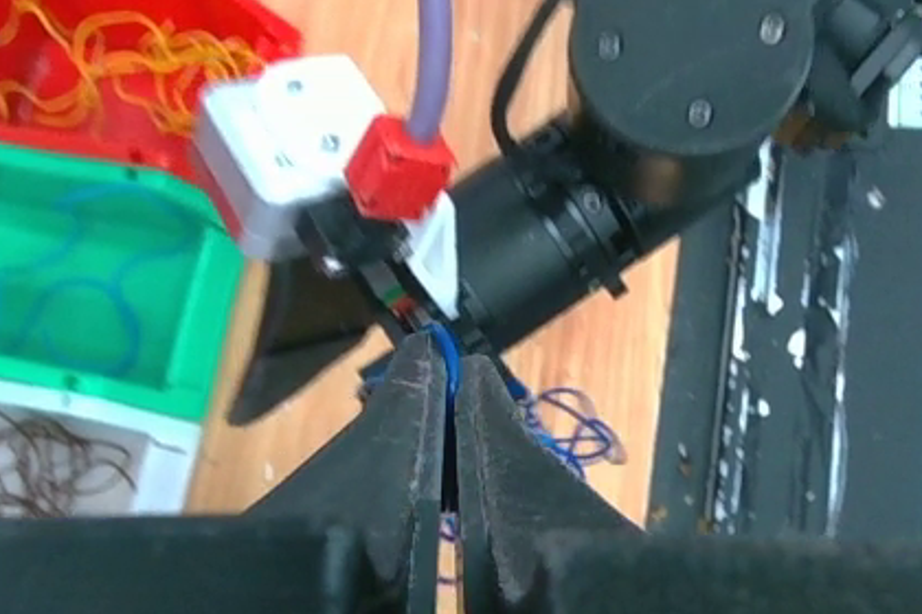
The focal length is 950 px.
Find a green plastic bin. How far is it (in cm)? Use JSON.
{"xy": [51, 268], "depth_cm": 56.5}
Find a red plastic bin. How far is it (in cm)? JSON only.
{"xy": [187, 1], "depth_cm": 55.0}
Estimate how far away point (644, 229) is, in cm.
29.1
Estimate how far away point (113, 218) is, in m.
0.559
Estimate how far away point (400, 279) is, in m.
0.259
